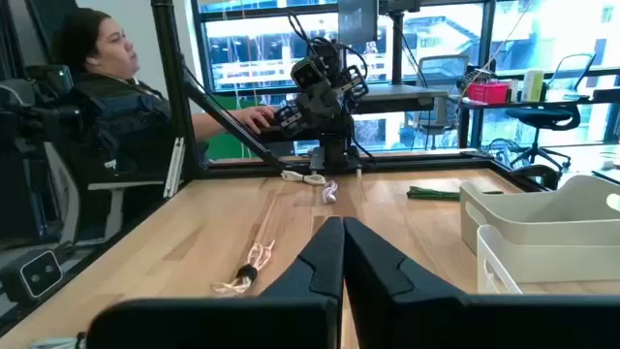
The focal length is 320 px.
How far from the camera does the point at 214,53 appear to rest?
10.786ft

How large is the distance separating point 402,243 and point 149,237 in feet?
1.331

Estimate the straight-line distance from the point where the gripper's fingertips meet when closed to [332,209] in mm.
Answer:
474

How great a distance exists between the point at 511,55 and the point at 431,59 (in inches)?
32.86

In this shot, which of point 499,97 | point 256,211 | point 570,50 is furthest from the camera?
point 570,50

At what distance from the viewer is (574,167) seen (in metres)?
3.130

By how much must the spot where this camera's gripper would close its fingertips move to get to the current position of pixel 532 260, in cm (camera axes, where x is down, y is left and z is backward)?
(7.6, -22.6, -23.1)

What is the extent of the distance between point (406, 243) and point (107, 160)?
0.774 m

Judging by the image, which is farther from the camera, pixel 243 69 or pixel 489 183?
pixel 243 69

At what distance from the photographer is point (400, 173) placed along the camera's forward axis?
75.1cm

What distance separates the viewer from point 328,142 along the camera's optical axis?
2.465 feet

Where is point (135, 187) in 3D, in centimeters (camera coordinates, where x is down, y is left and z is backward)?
(3.4, 47.2, -81.0)

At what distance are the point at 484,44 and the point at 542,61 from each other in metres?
0.601

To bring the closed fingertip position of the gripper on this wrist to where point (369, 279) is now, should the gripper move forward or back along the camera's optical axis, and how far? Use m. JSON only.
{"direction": "back", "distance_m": 0.039}

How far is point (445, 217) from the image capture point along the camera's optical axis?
1.730 ft

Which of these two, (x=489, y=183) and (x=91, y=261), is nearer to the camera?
(x=91, y=261)

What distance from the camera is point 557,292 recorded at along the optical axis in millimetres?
343

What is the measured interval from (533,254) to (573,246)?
0.131 feet

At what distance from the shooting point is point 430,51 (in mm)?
3250

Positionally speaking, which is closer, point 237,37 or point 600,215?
point 600,215

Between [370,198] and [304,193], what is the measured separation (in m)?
0.138

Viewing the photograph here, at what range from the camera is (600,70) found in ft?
8.992

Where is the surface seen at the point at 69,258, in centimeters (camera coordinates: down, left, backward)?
(11.4, 33.6, -42.1)

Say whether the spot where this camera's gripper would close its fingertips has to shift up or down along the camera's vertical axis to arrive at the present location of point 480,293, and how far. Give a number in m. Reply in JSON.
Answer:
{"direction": "down", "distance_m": 0.113}

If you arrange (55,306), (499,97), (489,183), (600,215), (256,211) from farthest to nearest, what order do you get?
1. (499,97)
2. (489,183)
3. (256,211)
4. (600,215)
5. (55,306)

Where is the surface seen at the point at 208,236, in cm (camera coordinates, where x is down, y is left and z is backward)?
(10.1, 17.6, -51.1)

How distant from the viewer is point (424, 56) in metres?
3.138
